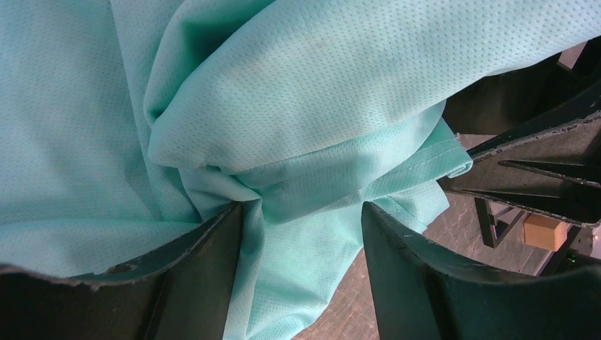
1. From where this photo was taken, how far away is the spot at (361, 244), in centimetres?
19.9
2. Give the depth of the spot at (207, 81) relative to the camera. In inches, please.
4.1
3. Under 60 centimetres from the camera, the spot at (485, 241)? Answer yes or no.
yes
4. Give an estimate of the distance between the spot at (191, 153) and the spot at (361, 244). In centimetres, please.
12.6
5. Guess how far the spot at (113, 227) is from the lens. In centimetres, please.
12.6
